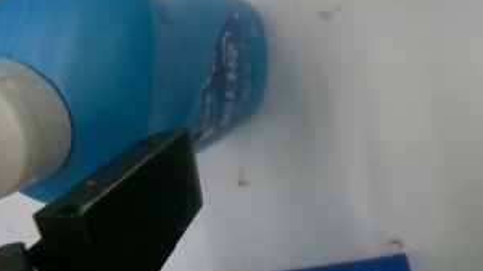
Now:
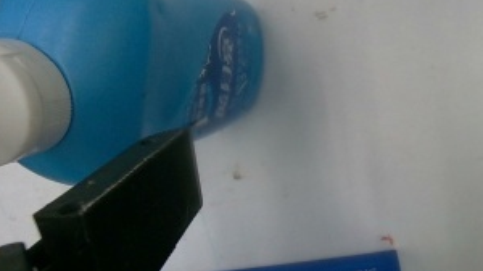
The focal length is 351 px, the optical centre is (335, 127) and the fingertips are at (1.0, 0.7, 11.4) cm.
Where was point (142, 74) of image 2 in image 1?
[146, 90]
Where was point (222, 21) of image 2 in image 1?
[226, 26]
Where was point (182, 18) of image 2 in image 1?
[185, 25]
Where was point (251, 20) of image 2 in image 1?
[254, 22]
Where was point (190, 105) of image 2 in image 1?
[196, 117]
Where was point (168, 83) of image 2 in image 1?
[172, 96]
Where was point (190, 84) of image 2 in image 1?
[196, 95]
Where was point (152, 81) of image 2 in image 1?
[156, 96]
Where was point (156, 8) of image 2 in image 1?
[158, 17]
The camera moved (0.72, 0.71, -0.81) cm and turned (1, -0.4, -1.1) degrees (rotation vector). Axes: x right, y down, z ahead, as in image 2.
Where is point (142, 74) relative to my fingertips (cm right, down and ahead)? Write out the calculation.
Same point in image 1: (146, 90)
Lens distortion: small
With the camera's turn undone = (146, 90) rotated by (-1, 0.4, 1.1) degrees = (150, 93)
Parallax in y = 93 - 74 = 19 px
Pixels from centre = 93 - 127 = -34 px
Depth = (focal length × move down - pixels from centre × move ahead) / parallax = (351 × 0.71 - (-34) × (-0.81)) / 19 = (249.21 - 27.54) / 19 = 221.67 / 19 = 11.7 cm
Right of the camera = (x - centre x) × depth / focal length = (142 - 335) × 11.7 / 351 = -6.4 cm
Down from the camera = (y - centre y) × depth / focal length = (74 - 127) × 11.7 / 351 = -1.8 cm
Offset = (right, down, depth) - fingertips = (-6.4, -1.8, 11.7) - (1.0, 0.7, 11.4) = (-7.4, -2.5, 0.3) cm
Would the fingertips close on that exact spot? no
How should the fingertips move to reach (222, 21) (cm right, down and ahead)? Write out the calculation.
Same point in image 1: (226, 26)
Lens distortion: small, but the point shifts too little to triangulate reliably
Depth by eye ≈ 18.8 cm
Right of the camera = (x - centre x) × depth / focal length = (222 - 335) × 18.8 / 351 = -6.1 cm
Down from the camera = (y - centre y) × depth / focal length = (21 - 127) × 18.8 / 351 = -5.7 cm
Offset = (right, down, depth) - fingertips = (-6.1, -5.7, 18.8) - (1.0, 0.7, 11.4) = (-7.1, -6.4, 7.4) cm
Would the fingertips close on that exact spot? no
